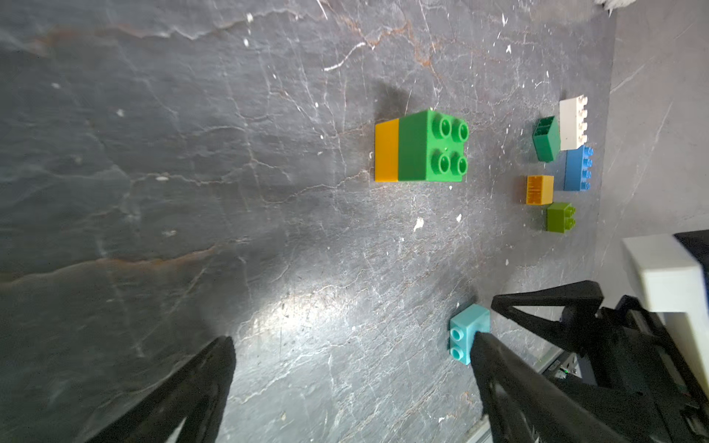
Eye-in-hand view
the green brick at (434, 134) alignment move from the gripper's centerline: 38 millimetres right / 65 millimetres up
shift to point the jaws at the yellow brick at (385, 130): 18 millimetres right / 63 millimetres up
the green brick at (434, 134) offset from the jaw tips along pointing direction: 59 millimetres
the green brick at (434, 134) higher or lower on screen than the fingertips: higher
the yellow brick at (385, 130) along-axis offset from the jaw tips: 82 millimetres
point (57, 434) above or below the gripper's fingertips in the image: below
